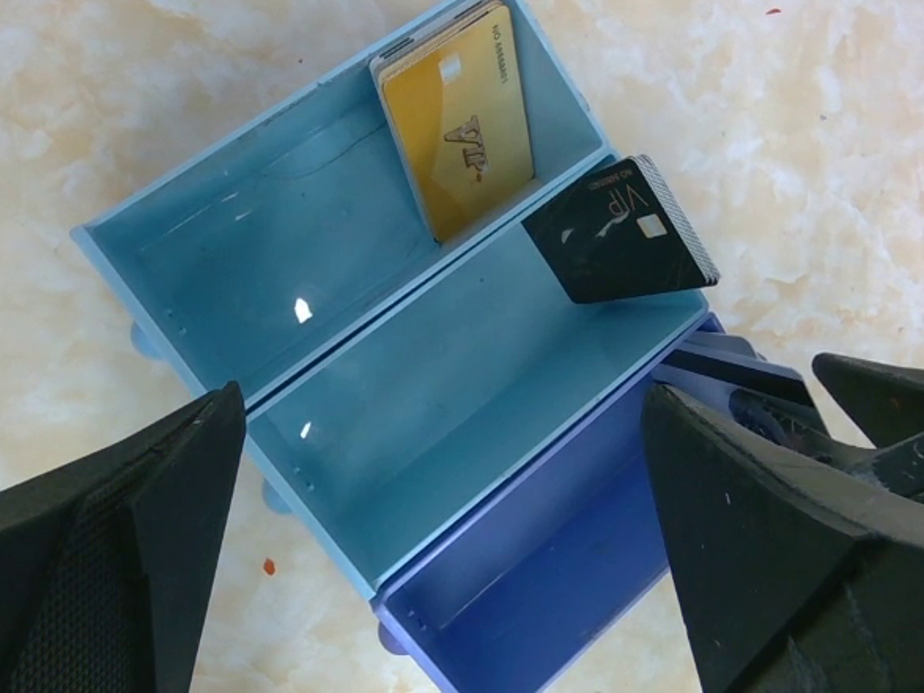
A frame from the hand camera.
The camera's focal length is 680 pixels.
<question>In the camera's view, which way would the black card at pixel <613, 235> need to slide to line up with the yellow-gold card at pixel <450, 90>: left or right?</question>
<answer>left</answer>
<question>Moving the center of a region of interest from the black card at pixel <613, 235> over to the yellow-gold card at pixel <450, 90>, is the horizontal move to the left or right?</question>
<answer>left</answer>
